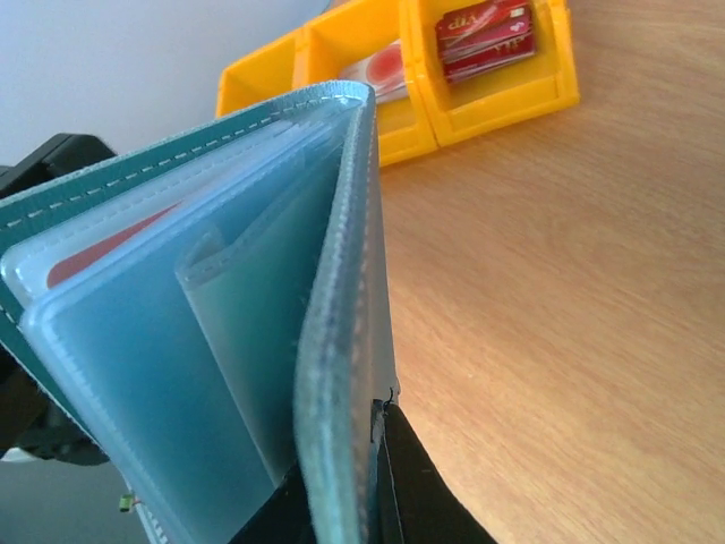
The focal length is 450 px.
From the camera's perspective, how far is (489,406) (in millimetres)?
337

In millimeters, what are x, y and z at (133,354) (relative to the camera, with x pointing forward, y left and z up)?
(74, 38, -14)

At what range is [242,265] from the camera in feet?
0.275

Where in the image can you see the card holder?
(334, 374)

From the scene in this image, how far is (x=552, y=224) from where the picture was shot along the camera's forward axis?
1.178ft

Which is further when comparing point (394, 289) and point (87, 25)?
point (87, 25)

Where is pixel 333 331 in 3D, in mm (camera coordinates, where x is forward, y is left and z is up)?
(65, 4, -9)

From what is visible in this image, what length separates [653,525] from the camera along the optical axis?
26.9 cm

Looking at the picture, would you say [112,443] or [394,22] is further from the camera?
[394,22]

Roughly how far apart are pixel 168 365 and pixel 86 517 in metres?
0.570

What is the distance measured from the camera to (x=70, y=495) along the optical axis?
52.4cm

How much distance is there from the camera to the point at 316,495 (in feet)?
0.191

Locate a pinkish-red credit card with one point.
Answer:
(84, 262)

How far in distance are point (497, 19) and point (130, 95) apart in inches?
18.19

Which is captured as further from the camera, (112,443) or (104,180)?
(104,180)

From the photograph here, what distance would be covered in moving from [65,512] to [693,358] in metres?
0.651

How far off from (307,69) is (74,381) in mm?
445

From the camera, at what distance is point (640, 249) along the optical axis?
12.66 inches

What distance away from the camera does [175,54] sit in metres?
0.590
